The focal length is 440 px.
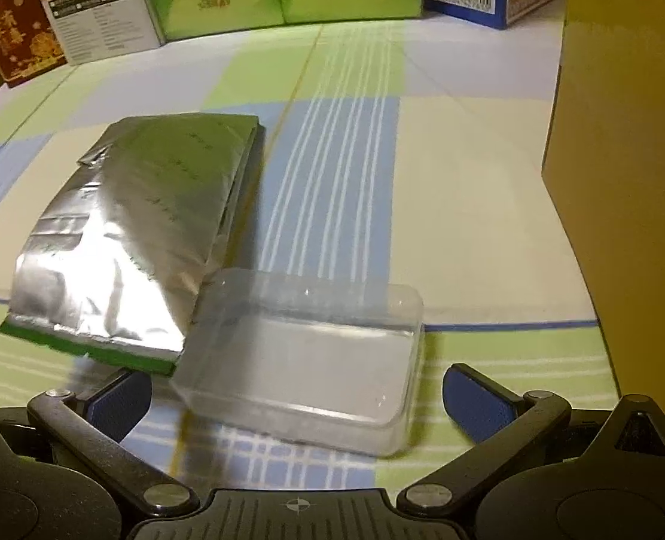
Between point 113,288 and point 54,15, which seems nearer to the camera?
point 113,288

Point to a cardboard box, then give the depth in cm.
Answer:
(658, 180), 11.1 cm

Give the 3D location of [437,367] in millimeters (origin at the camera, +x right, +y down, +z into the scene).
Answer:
(41, 38, 169)

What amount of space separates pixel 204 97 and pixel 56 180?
0.130 meters

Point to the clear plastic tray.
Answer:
(304, 354)

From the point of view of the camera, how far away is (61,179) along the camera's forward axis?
0.279m

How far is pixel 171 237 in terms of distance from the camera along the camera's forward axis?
16.7 centimetres

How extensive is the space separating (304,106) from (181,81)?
0.434ft

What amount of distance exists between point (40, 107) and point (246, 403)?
398 mm

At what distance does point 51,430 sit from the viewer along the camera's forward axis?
6.8 cm

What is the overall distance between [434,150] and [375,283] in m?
0.098

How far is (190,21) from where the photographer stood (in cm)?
38.6

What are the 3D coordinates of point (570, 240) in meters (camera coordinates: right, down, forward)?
(0.114, -0.013, 0.192)

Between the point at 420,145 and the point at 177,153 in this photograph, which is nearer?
the point at 177,153

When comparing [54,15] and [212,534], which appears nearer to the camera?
[212,534]

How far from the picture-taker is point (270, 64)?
33.6 cm

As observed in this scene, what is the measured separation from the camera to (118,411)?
0.103m

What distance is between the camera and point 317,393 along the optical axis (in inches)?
6.60

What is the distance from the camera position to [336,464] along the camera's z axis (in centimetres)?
15.0
